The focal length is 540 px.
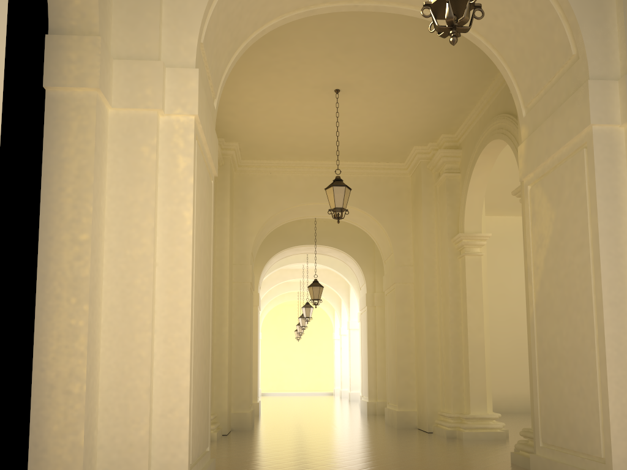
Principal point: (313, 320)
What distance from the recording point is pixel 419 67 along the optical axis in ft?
30.4

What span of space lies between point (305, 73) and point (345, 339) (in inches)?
865

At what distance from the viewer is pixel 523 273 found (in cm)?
1826

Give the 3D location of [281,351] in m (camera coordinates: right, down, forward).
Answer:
(-2.37, 2.30, 39.61)

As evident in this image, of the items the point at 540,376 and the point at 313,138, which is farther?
the point at 313,138

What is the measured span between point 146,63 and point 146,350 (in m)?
2.45

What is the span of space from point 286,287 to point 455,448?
22.1 m

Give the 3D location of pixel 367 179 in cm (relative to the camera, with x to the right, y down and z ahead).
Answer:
(137, -358, 1358)

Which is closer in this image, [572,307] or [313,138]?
[572,307]

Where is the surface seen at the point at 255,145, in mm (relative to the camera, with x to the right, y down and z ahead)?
(-1351, -4049, 12387)

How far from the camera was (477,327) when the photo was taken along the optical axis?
36.7 feet

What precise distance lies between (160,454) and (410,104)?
344 inches

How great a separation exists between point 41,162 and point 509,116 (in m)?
7.68

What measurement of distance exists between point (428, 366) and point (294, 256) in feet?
39.8

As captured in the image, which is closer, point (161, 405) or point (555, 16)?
point (161, 405)

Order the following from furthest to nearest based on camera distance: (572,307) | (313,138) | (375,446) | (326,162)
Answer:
1. (326,162)
2. (313,138)
3. (375,446)
4. (572,307)

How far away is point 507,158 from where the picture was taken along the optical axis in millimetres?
13454

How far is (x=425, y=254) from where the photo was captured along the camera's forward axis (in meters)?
12.4

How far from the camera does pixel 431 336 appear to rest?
482 inches

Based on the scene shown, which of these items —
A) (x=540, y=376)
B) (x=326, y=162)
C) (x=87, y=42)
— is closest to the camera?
(x=87, y=42)

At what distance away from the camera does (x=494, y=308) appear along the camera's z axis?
59.3 feet

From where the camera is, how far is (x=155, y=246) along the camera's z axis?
4508mm

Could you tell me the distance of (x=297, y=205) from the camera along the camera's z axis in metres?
13.6
